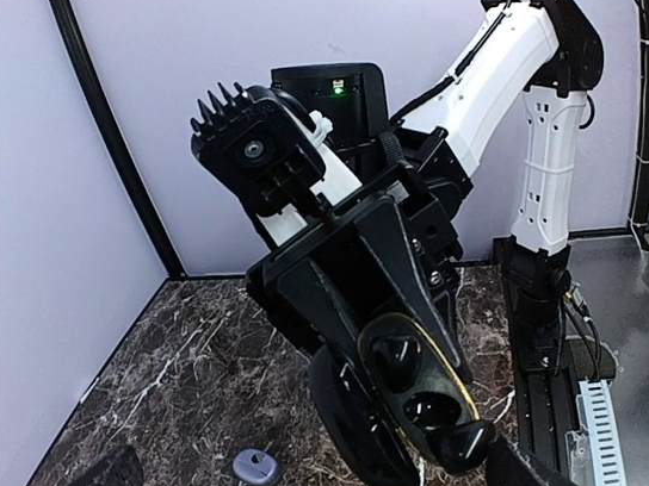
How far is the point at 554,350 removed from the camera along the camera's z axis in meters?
0.480

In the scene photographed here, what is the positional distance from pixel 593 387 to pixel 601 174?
1.265ft

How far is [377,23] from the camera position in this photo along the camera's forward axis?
565mm

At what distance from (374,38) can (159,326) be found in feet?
2.158

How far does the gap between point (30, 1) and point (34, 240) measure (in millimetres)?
474

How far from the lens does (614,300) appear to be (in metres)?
0.526

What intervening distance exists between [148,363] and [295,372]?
0.946 feet

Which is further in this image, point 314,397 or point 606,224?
point 606,224

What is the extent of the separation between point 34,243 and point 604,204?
1032 mm

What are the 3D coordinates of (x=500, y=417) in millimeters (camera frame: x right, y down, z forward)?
(218, 212, 440)

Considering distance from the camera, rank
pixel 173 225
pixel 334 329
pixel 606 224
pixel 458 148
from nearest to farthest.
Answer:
pixel 334 329 → pixel 458 148 → pixel 606 224 → pixel 173 225

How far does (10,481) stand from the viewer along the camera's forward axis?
0.453 m

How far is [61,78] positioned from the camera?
0.652 metres

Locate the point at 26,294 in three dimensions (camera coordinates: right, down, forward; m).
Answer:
(-0.511, 0.087, 0.570)

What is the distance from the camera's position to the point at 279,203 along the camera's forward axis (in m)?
0.163

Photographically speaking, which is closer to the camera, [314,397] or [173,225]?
[314,397]

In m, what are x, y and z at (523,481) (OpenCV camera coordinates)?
(0.045, 0.052, 0.073)

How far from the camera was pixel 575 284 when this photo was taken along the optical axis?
0.552 m

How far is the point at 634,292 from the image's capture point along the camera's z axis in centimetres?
52.4

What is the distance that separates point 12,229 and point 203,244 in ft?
1.456

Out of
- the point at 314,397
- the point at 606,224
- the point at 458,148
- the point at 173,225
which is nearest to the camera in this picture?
the point at 314,397

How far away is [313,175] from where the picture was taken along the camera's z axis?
0.162 metres

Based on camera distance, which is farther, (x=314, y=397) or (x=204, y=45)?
(x=204, y=45)
